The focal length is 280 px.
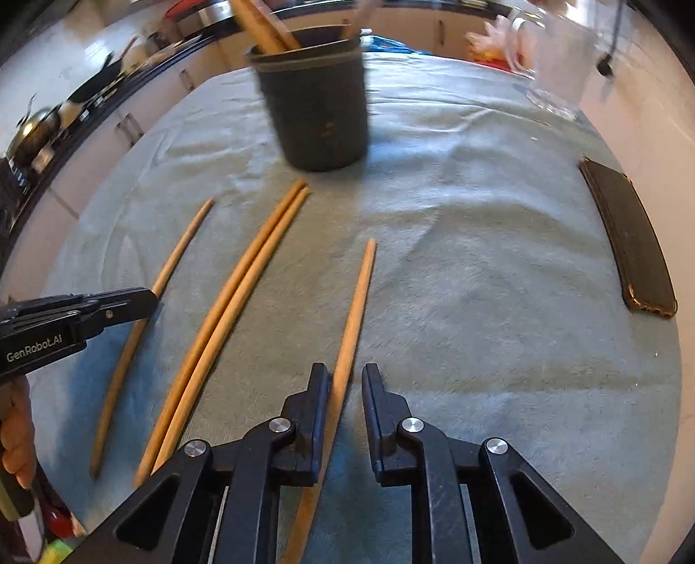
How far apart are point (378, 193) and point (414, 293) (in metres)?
0.078

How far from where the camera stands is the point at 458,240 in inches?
6.16

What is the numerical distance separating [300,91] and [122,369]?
217 mm

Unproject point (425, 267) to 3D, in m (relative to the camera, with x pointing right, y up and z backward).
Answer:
(0.043, 0.008, -0.150)

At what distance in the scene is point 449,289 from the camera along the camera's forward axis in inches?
5.62

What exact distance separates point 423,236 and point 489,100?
24.4 cm

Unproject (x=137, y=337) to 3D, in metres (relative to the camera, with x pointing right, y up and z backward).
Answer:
(-0.146, -0.037, -0.149)

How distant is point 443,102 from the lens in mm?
241

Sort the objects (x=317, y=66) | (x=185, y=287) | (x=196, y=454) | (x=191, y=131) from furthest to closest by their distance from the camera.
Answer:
(x=191, y=131)
(x=185, y=287)
(x=317, y=66)
(x=196, y=454)

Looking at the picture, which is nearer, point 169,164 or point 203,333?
point 203,333

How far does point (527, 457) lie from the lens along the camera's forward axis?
0.308 ft

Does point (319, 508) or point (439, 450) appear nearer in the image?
point (439, 450)

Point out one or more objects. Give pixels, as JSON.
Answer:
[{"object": "clear glass", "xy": [558, 55]}, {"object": "dark phone", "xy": [630, 240]}]

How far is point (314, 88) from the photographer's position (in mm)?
135

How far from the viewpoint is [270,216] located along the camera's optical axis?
0.182 metres

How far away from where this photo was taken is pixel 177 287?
0.165 m

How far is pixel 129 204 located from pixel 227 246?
182mm

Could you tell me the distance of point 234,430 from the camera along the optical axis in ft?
0.388
